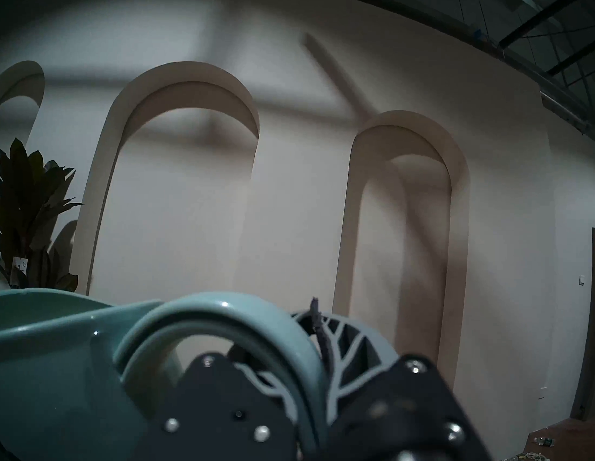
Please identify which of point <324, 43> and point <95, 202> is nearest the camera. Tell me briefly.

Going with point <95, 202>.

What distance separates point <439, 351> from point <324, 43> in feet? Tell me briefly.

Best guess: 7 ft.

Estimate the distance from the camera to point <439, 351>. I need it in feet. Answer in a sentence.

It's about 5 ft away.

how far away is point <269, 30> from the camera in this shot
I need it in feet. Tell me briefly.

5 ft or so.

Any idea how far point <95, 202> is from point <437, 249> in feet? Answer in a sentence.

I'd say 7 ft.

